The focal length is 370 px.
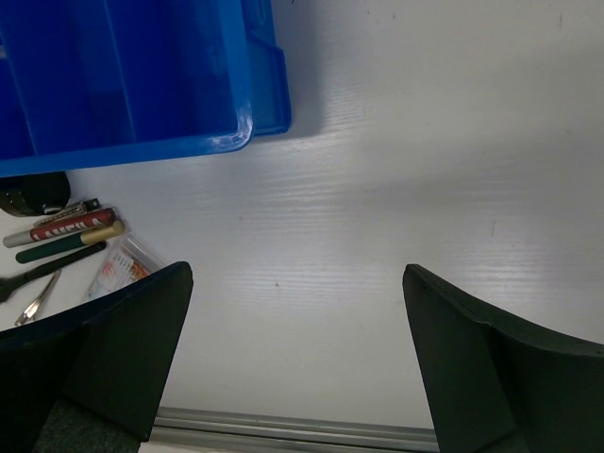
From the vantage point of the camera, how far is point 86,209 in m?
0.328

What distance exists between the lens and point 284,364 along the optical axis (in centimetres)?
32.8

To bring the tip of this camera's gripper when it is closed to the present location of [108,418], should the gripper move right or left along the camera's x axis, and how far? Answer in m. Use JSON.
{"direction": "left", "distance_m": 0.044}

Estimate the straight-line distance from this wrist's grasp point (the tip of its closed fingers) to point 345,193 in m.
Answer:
0.131

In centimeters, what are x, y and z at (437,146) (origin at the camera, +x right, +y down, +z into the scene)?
(8.4, -5.1, 24.5)

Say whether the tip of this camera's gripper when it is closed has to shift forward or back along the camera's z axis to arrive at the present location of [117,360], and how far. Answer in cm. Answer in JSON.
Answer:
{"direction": "back", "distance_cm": 5.5}

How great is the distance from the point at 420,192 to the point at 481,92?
0.239 ft

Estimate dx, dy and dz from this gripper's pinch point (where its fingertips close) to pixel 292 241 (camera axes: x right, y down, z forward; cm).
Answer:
(-0.9, -0.6, 14.2)

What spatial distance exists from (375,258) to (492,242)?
0.081 meters

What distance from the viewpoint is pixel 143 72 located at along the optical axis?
9.86 inches

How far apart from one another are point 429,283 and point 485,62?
0.172 metres

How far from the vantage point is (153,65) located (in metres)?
0.257

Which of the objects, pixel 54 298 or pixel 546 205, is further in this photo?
pixel 54 298

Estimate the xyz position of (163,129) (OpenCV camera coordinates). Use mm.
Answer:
(-107, -68, 268)

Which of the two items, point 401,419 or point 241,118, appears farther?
point 401,419

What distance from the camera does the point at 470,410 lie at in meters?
0.087

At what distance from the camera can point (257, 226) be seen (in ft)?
0.967

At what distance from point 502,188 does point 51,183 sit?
0.357m

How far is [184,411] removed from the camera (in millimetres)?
379

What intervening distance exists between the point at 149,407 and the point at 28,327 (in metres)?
0.046

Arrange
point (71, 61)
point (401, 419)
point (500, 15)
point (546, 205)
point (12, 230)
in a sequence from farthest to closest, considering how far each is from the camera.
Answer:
point (12, 230)
point (401, 419)
point (71, 61)
point (546, 205)
point (500, 15)

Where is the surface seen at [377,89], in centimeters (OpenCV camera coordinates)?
(4.4, -8.9, 24.4)

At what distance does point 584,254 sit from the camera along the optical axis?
0.240m

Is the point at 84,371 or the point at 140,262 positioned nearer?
the point at 84,371

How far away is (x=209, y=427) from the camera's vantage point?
0.375 meters

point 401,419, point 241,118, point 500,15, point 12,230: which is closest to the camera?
point 241,118

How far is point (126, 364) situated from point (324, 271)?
0.202 m
